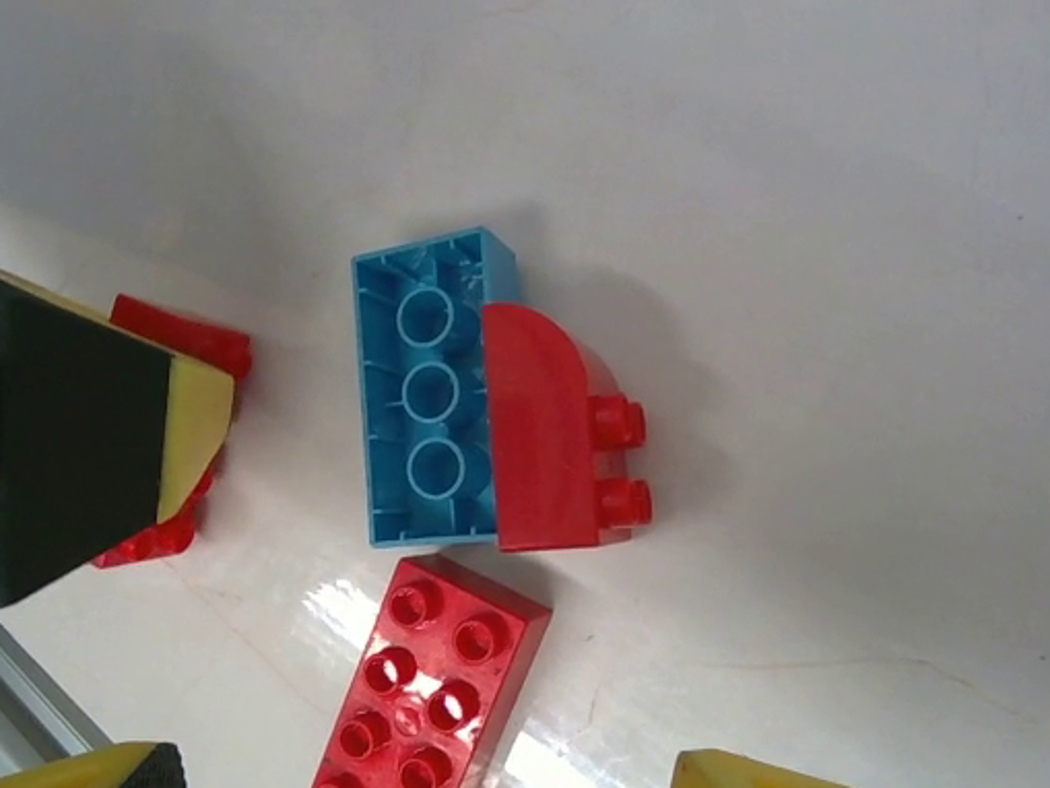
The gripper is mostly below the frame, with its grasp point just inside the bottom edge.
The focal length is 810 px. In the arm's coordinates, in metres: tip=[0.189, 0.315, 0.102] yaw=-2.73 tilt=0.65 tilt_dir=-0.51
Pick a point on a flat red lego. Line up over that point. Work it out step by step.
Flat red lego: pixel (428, 712)
Going straight down, the gripper lands at: (597, 665)
Offset right in the picture ≈ -0.030 m
Offset up in the picture ≈ -0.009 m
Picture right, in the arm's axes = (cos(yaw), sin(yaw)) = (cos(-2.73), sin(-2.73)) = (-0.916, -0.400)
Picture up, in the arm's axes = (-sin(yaw), cos(yaw)) = (0.400, -0.916)
Move = offset right · picture right + offset up · picture up = -0.030 · (-0.916, -0.400) + (-0.009) · (0.400, -0.916) = (0.024, 0.020) m
Target = tip + move = (0.189, 0.315) + (0.024, 0.020) = (0.213, 0.335) m
Length of the move = √(0.024² + 0.020²) = 0.031 m
Lined up already (within 0.02 m)? 0.031 ≥ 0.02, so no
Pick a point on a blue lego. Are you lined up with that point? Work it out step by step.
Blue lego: pixel (428, 384)
Going straight down, the gripper lands at: (597, 665)
Offset right in the picture ≈ -0.031 m
Offset up in the picture ≈ 0.059 m
Picture right, in the arm's axes = (cos(yaw), sin(yaw)) = (cos(-2.73), sin(-2.73)) = (-0.916, -0.400)
Picture up, in the arm's axes = (-sin(yaw), cos(yaw)) = (0.400, -0.916)
Move = offset right · picture right + offset up · picture up = -0.031 · (-0.916, -0.400) + 0.059 · (0.400, -0.916) = (0.052, -0.042) m
Target = tip + move = (0.189, 0.315) + (0.052, -0.042) = (0.241, 0.273) m
Length of the move = √(0.052² + (-0.042)²) = 0.067 m
Lined up (within 0.02 m)? 0.067 ≥ 0.02, so no
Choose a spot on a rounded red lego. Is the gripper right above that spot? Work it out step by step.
Rounded red lego: pixel (551, 434)
Going straight down, the gripper lands at: (597, 665)
Offset right in the picture ≈ -0.002 m
Offset up in the picture ≈ 0.046 m
Picture right, in the arm's axes = (cos(yaw), sin(yaw)) = (cos(-2.73), sin(-2.73)) = (-0.916, -0.400)
Picture up, in the arm's axes = (-sin(yaw), cos(yaw)) = (0.400, -0.916)
Move = offset right · picture right + offset up · picture up = -0.002 · (-0.916, -0.400) + 0.046 · (0.400, -0.916) = (0.020, -0.041) m
Target = tip + move = (0.189, 0.315) + (0.020, -0.041) = (0.209, 0.274) m
Length of the move = √(0.020² + (-0.041)²) = 0.046 m
Lined up (within 0.02 m)? 0.046 ≥ 0.02, so no
